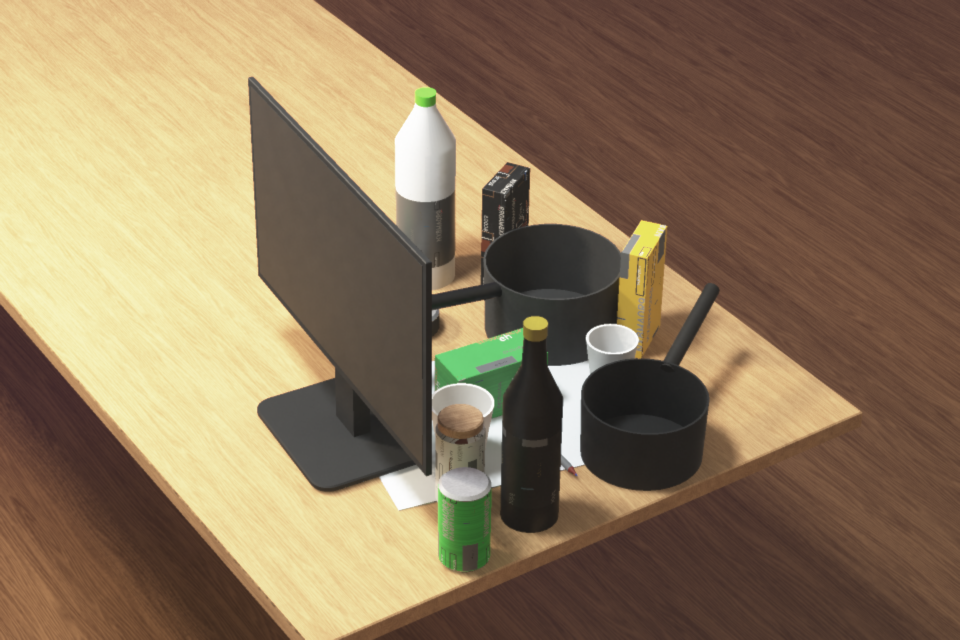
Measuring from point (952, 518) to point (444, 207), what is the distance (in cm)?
119.7

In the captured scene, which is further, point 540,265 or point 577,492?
point 540,265

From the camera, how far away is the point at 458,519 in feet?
8.95

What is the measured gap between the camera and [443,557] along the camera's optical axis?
9.115 ft

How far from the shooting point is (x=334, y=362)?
294.8 cm

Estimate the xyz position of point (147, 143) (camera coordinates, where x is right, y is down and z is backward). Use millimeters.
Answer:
(-548, -291, -3653)

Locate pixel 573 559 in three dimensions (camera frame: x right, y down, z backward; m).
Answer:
(0.159, 0.407, -3.765)

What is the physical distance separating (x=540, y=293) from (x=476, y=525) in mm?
633

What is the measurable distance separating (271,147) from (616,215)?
1828 millimetres

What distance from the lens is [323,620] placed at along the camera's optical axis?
106.48 inches

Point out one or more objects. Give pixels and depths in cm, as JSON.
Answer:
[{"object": "can", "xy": [464, 519], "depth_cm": 272.7}, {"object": "bottle", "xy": [531, 438], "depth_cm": 275.9}]

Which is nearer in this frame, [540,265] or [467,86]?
[540,265]

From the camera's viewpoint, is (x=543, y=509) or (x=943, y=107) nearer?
(x=543, y=509)

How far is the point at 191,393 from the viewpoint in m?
3.08

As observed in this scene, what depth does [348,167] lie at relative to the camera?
3.60 metres

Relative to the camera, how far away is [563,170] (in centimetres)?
483.1

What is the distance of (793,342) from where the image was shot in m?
4.30

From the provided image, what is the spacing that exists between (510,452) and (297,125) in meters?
0.50
